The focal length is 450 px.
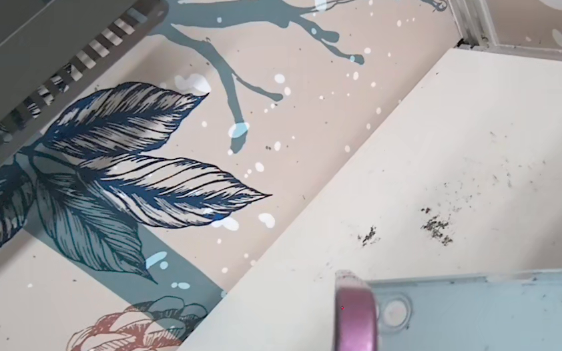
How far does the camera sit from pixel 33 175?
546 mm

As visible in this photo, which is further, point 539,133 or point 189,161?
point 189,161

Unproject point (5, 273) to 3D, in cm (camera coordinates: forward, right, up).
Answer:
(55.6, -30.5, -10.6)

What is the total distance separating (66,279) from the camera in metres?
0.58

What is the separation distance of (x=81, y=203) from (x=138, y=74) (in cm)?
15.7

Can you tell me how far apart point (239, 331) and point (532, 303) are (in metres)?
0.45

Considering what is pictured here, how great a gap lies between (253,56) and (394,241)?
0.962 feet

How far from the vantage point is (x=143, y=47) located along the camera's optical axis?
0.56 m

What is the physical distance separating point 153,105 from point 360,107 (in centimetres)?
30.5

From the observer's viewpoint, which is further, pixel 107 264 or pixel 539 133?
pixel 107 264

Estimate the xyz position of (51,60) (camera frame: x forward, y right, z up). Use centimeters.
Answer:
(36.9, -16.7, 7.9)

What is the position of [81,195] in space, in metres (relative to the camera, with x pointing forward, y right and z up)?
(0.571, -0.230, -0.024)

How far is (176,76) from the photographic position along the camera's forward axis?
1.917 ft

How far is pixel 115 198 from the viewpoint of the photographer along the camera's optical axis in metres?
0.59

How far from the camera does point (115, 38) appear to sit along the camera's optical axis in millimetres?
414

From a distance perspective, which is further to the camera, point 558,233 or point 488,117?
point 488,117

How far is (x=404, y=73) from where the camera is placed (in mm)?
726

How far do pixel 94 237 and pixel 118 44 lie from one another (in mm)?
265

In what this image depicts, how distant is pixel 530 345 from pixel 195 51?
0.50 metres

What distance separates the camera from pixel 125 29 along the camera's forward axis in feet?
1.36

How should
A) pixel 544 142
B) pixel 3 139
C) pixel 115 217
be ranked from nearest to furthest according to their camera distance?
1. pixel 3 139
2. pixel 544 142
3. pixel 115 217

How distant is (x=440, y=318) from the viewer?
0.22 m

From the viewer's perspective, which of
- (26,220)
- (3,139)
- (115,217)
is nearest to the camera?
(3,139)
